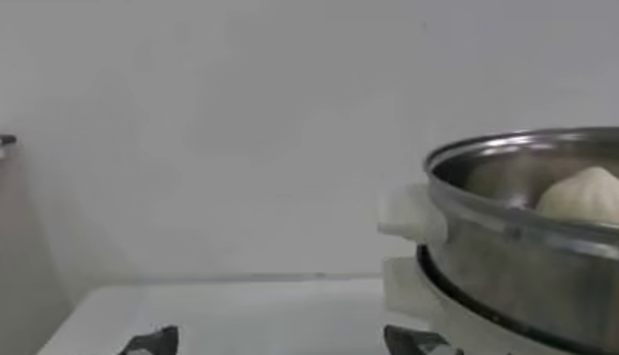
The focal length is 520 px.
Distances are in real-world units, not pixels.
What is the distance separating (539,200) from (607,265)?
0.743 feet

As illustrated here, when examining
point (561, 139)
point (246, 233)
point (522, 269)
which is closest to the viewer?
point (522, 269)

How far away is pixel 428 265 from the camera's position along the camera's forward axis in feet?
1.24

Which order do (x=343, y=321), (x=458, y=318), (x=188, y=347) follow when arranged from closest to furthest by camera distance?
(x=458, y=318)
(x=188, y=347)
(x=343, y=321)

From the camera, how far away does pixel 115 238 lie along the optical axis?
696 millimetres

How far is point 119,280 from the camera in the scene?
2.327ft

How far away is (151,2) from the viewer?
628mm

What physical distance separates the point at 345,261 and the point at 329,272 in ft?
0.09

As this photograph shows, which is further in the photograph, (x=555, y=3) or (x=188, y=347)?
(x=555, y=3)

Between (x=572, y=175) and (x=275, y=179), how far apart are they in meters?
0.34

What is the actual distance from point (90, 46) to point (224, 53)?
0.17 m

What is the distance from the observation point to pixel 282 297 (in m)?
0.65

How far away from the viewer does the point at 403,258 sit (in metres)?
0.42

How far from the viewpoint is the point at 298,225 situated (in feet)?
2.27

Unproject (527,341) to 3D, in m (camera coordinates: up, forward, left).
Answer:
(-0.090, 0.289, -0.118)

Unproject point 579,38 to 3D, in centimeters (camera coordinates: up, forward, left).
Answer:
(15.9, 63.9, -30.9)

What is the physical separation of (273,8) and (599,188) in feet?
1.31

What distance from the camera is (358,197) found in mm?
684

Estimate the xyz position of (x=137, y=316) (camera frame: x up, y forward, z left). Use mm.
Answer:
(-173, 612, 215)

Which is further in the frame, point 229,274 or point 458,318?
point 229,274

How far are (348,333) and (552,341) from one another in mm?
313

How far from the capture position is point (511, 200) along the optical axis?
47.5cm

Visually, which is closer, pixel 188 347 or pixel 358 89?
pixel 188 347
